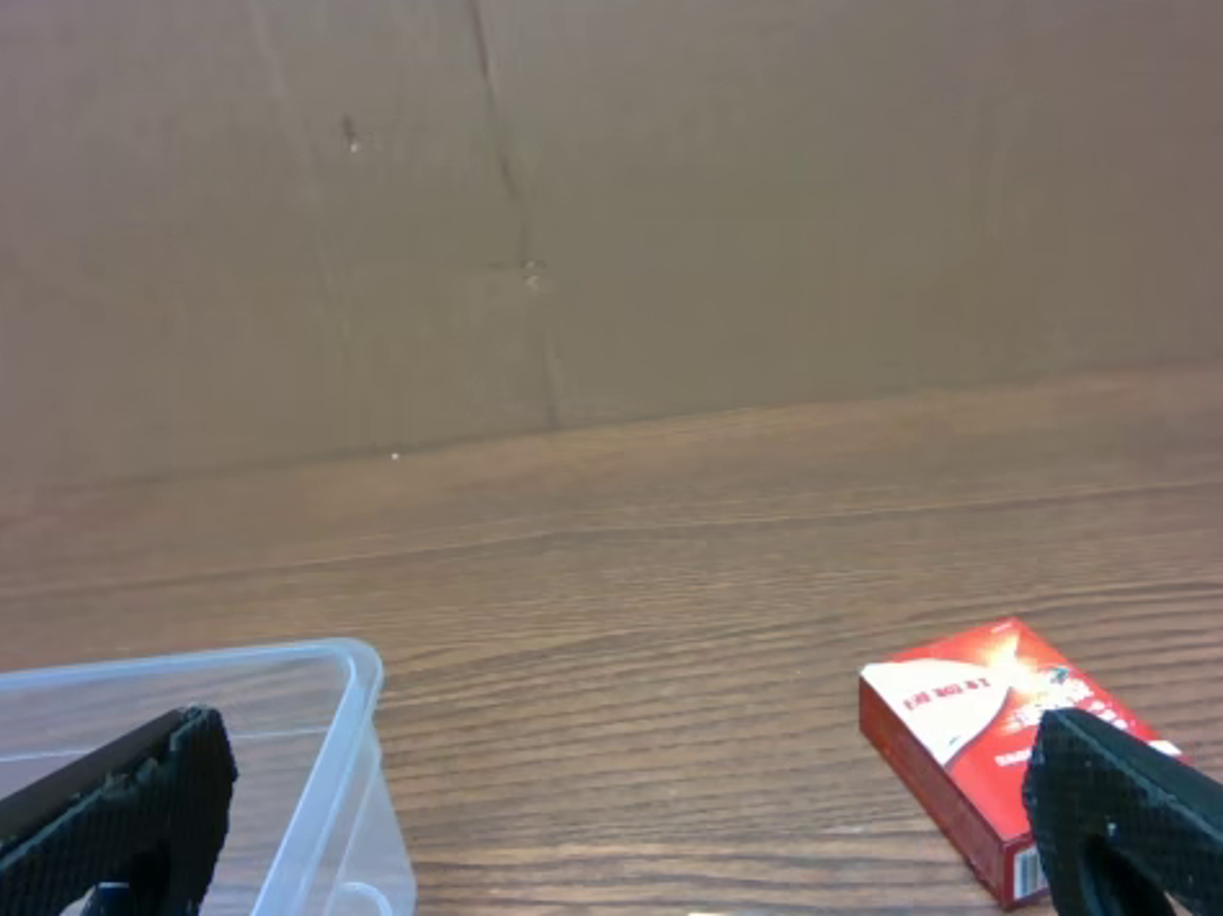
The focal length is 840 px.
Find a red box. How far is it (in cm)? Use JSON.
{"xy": [961, 695], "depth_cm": 30.5}
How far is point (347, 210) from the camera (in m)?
0.58
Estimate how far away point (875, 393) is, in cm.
62.5
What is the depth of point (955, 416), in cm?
57.2
